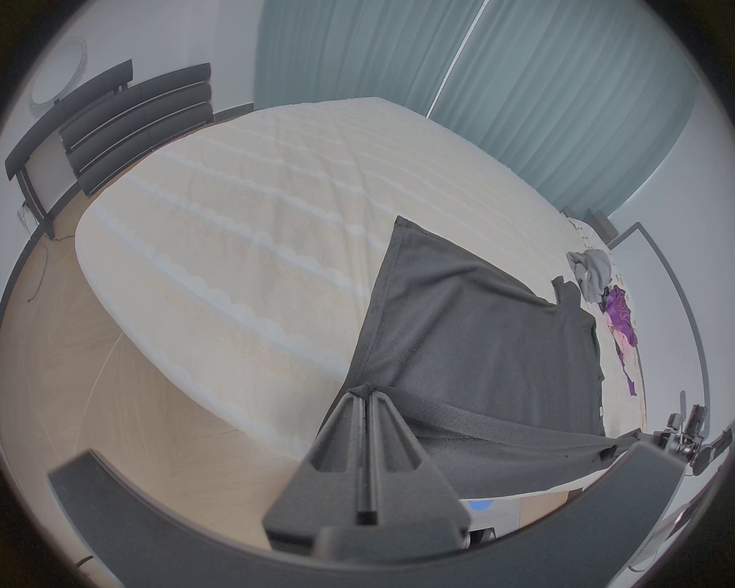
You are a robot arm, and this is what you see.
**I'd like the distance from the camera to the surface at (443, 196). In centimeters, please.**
36.1 cm.

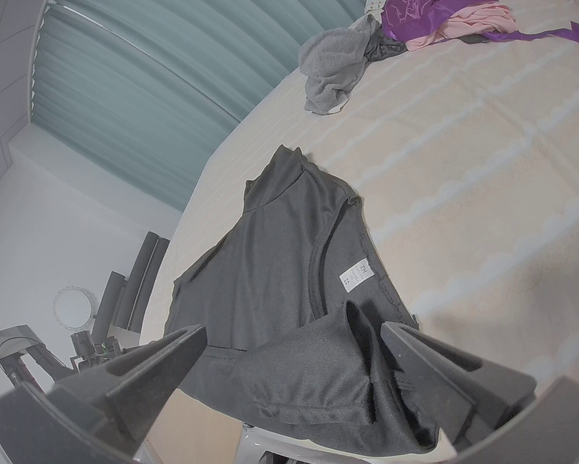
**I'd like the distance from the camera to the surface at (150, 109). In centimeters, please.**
135.3 cm.

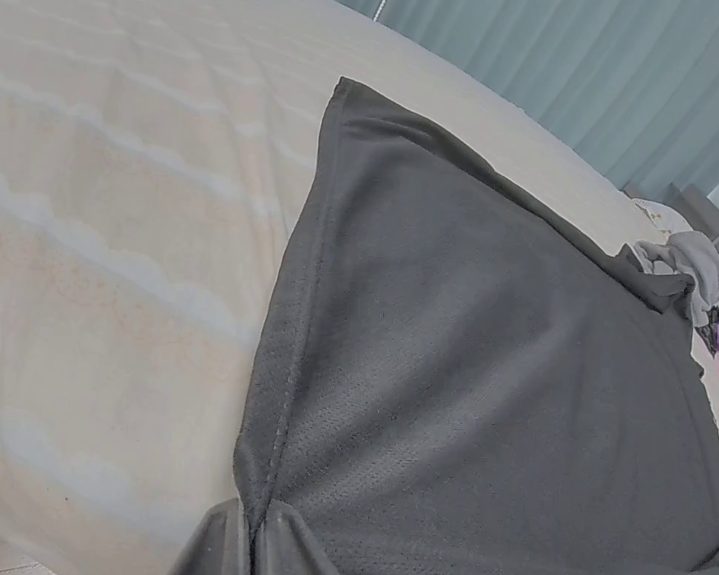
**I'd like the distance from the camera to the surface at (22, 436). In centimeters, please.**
8.4 cm.

